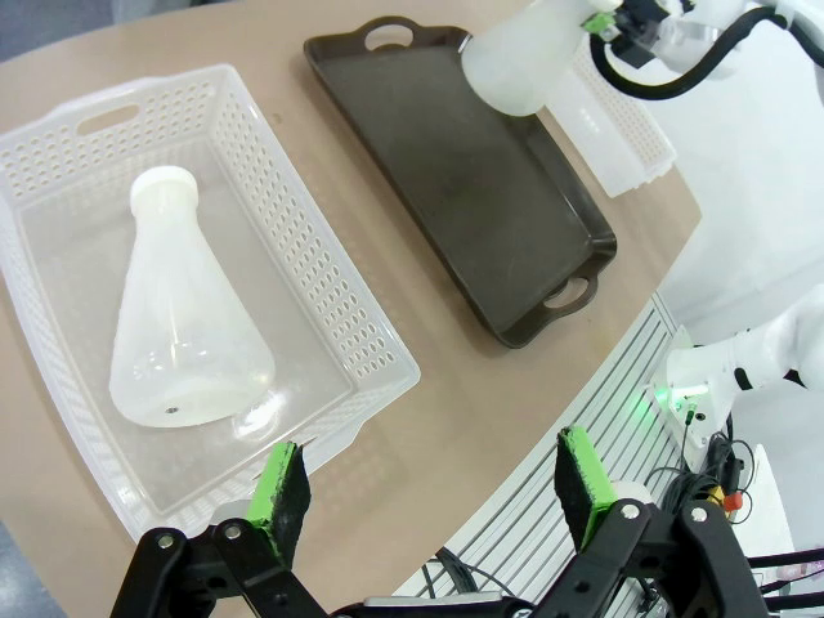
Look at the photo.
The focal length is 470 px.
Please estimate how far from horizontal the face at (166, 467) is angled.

1 degree.

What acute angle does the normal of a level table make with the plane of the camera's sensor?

55 degrees.

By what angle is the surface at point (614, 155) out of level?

84 degrees.

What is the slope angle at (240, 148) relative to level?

87 degrees.

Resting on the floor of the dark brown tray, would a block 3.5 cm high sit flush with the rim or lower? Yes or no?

No.

